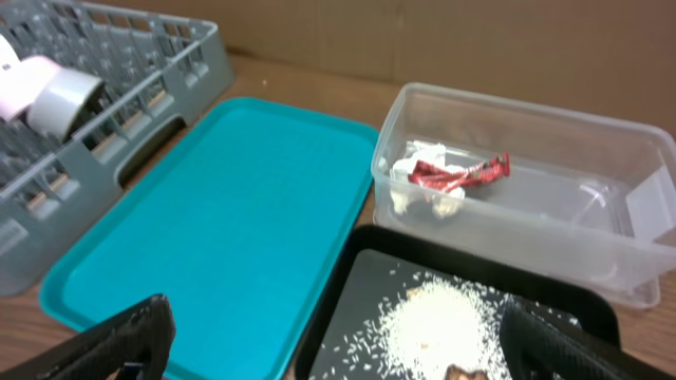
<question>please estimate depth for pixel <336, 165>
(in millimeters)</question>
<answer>The camera is 514 mm from pixel <336, 165>.</answer>
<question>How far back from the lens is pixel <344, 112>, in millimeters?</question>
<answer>Pixel <344, 112> sits about 605 mm away.</answer>
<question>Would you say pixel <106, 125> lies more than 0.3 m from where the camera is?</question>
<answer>yes</answer>
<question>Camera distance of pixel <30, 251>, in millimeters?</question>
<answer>The depth is 392 mm.</answer>
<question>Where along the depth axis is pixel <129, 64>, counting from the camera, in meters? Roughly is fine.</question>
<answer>0.65 m.</answer>
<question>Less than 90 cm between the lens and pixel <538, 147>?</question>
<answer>yes</answer>
